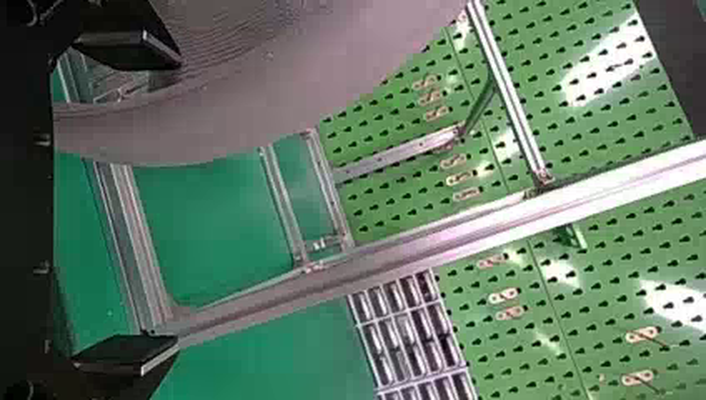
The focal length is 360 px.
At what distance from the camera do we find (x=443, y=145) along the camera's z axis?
1.028m

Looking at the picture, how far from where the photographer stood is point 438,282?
1019mm

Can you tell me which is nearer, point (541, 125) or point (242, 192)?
point (242, 192)

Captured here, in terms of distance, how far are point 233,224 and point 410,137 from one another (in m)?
0.715

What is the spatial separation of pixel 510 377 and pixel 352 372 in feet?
1.696

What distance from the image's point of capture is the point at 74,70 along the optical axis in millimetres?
262

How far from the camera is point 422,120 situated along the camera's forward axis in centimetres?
105.7

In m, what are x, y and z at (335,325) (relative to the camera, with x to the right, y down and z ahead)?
(-0.039, 0.249, 0.730)

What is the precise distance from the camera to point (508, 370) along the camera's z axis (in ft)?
3.238

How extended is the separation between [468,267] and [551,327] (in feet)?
0.889

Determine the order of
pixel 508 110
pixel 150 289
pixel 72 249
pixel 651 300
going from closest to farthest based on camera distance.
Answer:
pixel 72 249
pixel 150 289
pixel 508 110
pixel 651 300

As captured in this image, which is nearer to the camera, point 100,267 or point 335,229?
point 100,267

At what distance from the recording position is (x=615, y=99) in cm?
98.0

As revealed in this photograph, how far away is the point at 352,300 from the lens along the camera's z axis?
0.901 metres

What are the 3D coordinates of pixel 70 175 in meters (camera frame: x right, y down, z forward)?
(-0.194, -0.019, 0.242)

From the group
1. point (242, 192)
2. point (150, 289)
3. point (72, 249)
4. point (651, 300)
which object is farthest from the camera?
point (651, 300)

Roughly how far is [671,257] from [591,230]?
0.206 m

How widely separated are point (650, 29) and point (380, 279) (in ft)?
4.253

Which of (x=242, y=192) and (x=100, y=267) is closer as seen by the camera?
(x=100, y=267)

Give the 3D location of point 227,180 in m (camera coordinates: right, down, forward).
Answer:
(-0.174, -0.031, 0.490)

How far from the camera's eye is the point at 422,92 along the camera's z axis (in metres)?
1.061

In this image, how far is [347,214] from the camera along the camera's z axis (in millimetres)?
1072

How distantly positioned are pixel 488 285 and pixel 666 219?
496 mm
